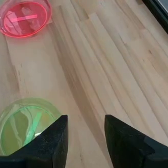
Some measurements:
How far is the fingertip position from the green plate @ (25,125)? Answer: 10.8 inches
